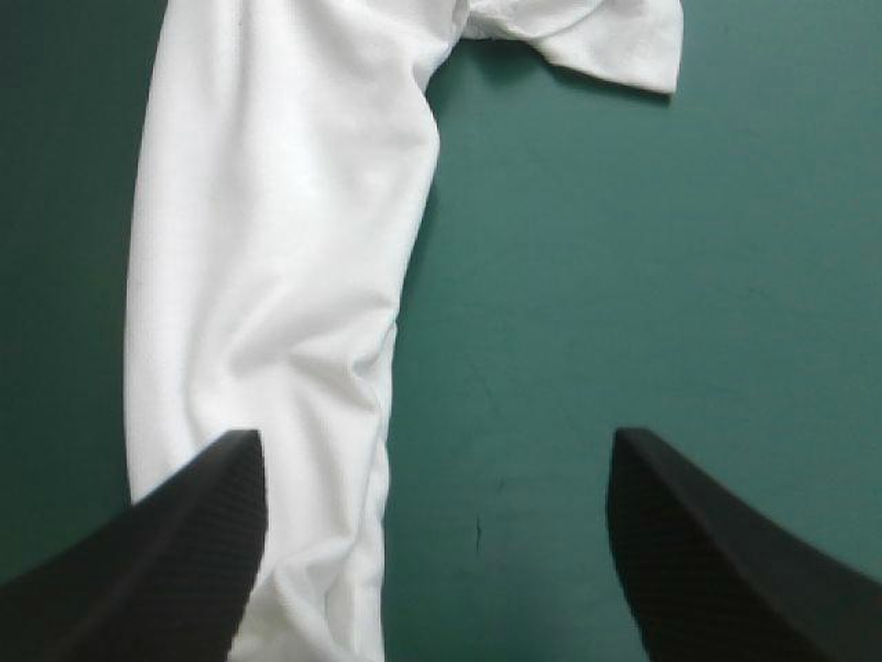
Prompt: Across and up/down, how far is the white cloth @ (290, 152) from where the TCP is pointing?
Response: left 5.6 centimetres / up 3.1 centimetres

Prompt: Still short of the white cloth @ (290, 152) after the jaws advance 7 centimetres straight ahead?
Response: yes

